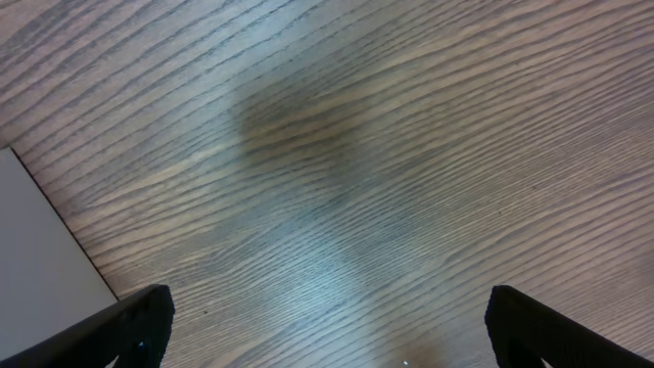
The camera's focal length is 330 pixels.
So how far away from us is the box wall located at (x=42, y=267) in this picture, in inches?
8.0 inches

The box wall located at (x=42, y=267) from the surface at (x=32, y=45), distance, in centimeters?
13.6 centimeters

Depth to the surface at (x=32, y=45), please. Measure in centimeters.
19.9 centimeters

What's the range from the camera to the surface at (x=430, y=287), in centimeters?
28.6 centimeters

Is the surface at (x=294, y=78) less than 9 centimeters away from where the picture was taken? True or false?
false

